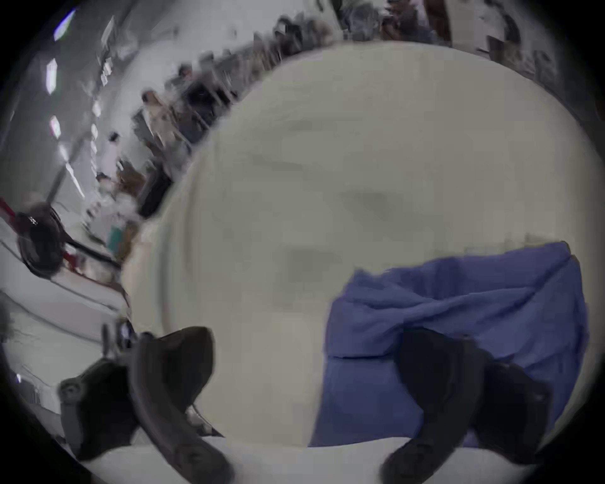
### Please report the distance between the lens and the point at (x=221, y=159). Roughly is fine.
About 0.36 m

### Which sits in front relative to the camera, the point at (x=243, y=172) or the point at (x=239, y=129)?
The point at (x=243, y=172)

### Is the separation between the point at (x=222, y=173) and the camera under 0.4 m?
Yes

### In this image, which is closer: the point at (x=254, y=398) or the point at (x=244, y=222)?
The point at (x=254, y=398)

### What is the true 3D distance from the point at (x=254, y=398) to the point at (x=221, y=159)? Roughly is fine.
About 0.45 m

### how far between the point at (x=239, y=129) and the point at (x=222, y=173)
Roughly is fine.
About 0.16 m

